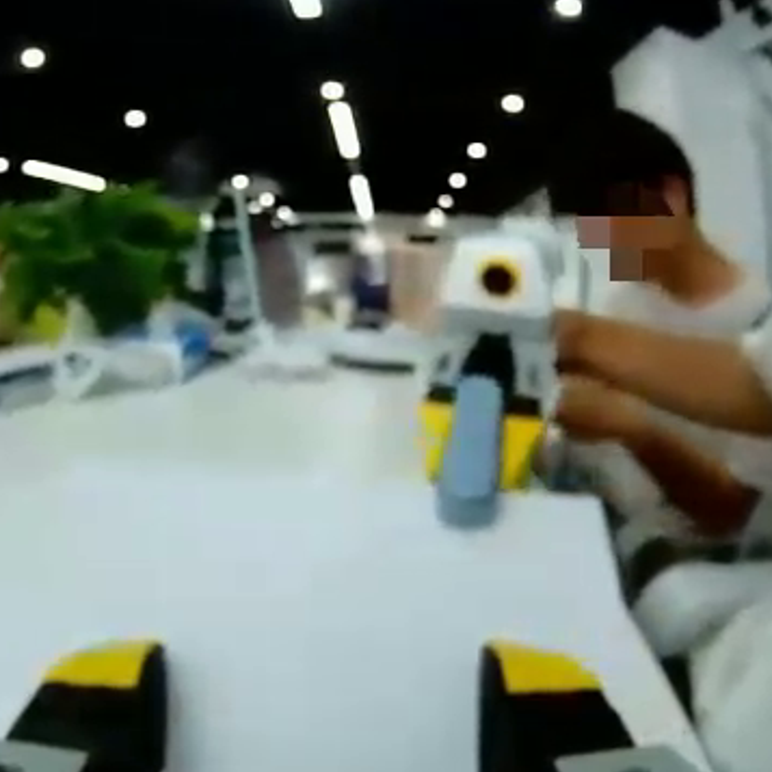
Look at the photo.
### A cursor meant for the blue punch at 466,485 was placed on the potted green plant at 102,251 by mistake. Which direction, as seen in this photo, corrects it: right or left?
Right.

### If a depth map placed the blue punch at 466,485 at the distance where the potted green plant at 102,251 really is, would the mapped distance for the blue punch at 466,485 be too low or too high?
Too high.

### From the camera's view, the blue punch at 466,485 is on which side of the potted green plant at 102,251: right or left?
Right.

